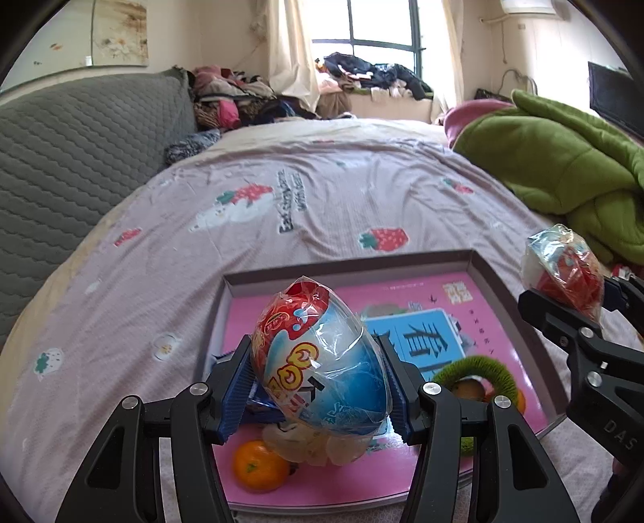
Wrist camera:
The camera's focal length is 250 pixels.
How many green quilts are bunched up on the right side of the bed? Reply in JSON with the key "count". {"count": 1}
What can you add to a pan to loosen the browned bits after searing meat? A splash of stock or wine.
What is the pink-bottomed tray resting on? The tray is resting on a bed covered with a strawberry-patterned sheet.
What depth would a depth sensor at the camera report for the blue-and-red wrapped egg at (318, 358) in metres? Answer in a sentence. Along the camera's viewing axis, the blue-and-red wrapped egg at (318, 358) is 0.077 meters out.
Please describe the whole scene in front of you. You are looking across a bed with a pale patterned sheet, where a dark-rimmed tray with a pink base holds fruit and other small items. Your black gripper is holding a shiny wrapped egg over the tray, and another gripper on the right has a similar one. Behind them are a green quilt, piles of clothes and a bright window with curtains.
